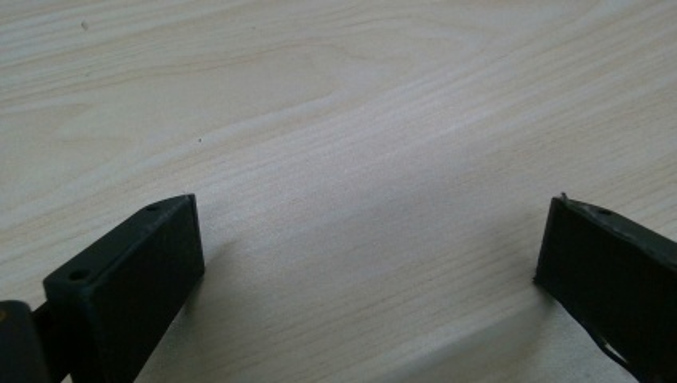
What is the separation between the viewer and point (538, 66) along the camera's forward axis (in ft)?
0.439

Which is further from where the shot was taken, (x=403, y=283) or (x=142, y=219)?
(x=403, y=283)

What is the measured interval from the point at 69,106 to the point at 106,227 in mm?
55

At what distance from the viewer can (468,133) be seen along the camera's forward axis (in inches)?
4.72

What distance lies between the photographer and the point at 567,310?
0.082 meters

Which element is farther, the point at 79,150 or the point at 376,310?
the point at 79,150

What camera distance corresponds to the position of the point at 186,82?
0.430 feet

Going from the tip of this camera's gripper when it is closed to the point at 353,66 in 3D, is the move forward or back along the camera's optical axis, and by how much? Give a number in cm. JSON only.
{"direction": "forward", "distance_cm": 2.3}

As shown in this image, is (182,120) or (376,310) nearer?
(376,310)

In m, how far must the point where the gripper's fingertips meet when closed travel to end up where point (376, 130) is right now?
0.025

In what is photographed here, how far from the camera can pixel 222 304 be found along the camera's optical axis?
3.77 inches

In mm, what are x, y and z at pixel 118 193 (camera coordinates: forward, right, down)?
(111, -71, 1)

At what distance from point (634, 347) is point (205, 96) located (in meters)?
0.138

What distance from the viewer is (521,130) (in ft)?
0.395

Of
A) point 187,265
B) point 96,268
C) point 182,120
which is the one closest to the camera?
point 96,268

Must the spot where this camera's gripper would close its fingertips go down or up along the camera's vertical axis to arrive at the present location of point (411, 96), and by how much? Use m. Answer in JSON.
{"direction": "up", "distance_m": 0.037}

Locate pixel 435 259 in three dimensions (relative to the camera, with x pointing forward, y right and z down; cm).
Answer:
(10.1, 2.8, 2.0)

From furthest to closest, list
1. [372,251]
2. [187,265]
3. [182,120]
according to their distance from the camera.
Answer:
1. [182,120]
2. [372,251]
3. [187,265]

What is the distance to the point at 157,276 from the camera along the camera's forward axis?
6.8 cm

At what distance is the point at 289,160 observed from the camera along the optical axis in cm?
11.5

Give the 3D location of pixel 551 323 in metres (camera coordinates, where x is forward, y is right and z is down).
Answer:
(0.093, 0.057, 0.035)

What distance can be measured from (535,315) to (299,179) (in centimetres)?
7.9

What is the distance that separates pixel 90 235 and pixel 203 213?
34 millimetres

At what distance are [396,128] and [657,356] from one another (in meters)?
0.087

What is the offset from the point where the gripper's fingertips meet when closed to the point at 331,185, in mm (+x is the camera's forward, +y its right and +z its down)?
(0, -12, -4)

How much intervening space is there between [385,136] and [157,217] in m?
0.076

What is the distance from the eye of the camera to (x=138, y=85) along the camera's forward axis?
131mm
